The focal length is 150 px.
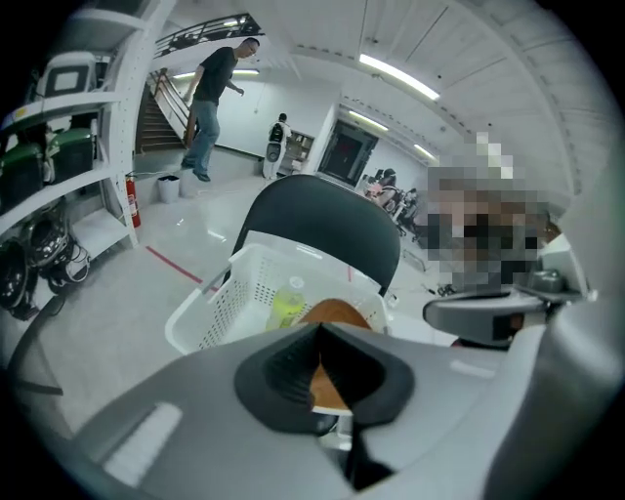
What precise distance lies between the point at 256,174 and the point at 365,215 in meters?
3.619

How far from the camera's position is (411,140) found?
3418 millimetres

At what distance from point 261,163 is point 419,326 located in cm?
445.2

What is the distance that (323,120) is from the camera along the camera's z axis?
2998mm

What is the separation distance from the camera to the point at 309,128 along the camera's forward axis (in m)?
3.109

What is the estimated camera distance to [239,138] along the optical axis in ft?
10.714

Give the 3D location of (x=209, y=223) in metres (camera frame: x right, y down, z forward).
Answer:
(-1.082, -0.271, 1.269)

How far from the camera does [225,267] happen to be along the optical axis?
0.241 meters

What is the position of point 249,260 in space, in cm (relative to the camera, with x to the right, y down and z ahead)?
(-16.0, 2.4, 32.7)

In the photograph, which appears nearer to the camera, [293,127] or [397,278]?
[397,278]

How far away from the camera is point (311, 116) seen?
9.686ft

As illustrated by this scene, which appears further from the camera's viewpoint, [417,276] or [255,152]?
[255,152]

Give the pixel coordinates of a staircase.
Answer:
[156, 113]

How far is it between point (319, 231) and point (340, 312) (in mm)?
219

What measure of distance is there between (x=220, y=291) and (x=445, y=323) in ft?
1.074

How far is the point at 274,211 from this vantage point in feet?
1.221

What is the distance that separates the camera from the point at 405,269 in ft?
6.804

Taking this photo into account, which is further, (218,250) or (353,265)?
(218,250)
